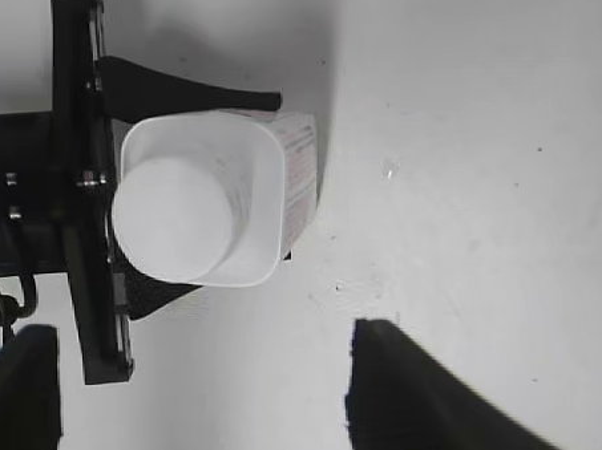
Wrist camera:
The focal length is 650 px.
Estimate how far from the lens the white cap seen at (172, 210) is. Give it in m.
around 0.185 metres
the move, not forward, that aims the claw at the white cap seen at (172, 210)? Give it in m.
left 0.008 metres, up 0.003 metres
